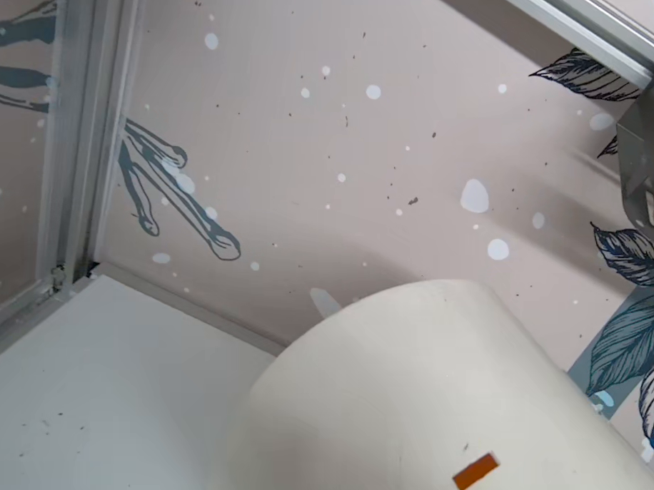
1. Range to the point at [18, 305] (meters)? Digits only.
0.549
2. Could you estimate how far the point at [269, 443] is from the camera (meters)? Digits only.
0.254
3. how far apart the point at [27, 53] and the point at [337, 434]
[meters] Digits only.
0.377
4. Which is more close to camera, the point at [100, 444] or the point at [337, 434]?
point at [337, 434]
5. How far into the scene is the point at [27, 53], counting from the camera (meters)? Digits only.
0.441
6. Range to the point at [533, 164] (meters)? Digits only.
0.433
7. If I'm looking through this camera, how far away is the point at [548, 222] (meters)? Digits only.
0.453
